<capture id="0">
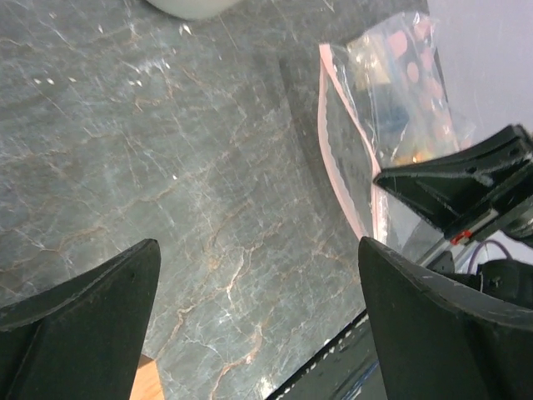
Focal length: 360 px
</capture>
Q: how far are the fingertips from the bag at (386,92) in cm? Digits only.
40.4
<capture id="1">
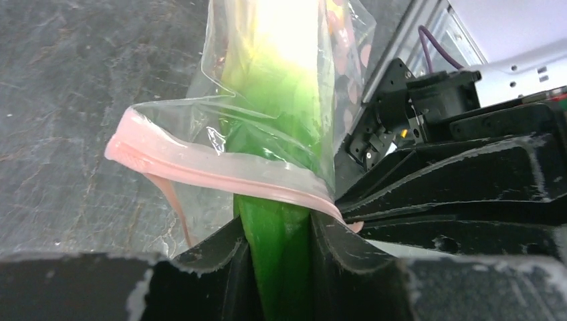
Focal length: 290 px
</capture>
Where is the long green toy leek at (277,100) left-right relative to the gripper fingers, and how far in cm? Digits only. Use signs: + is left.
0.2
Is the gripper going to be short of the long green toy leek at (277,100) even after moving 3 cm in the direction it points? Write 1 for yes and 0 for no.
0
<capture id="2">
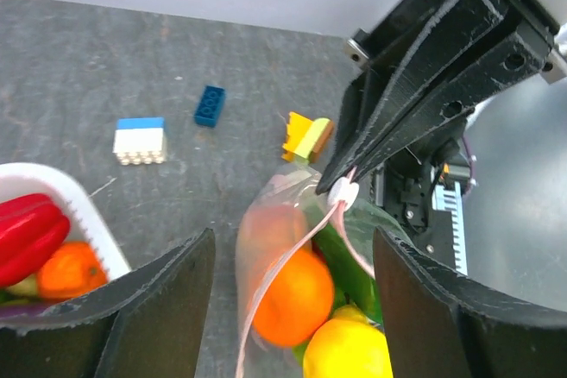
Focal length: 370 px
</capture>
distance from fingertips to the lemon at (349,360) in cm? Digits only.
14.8
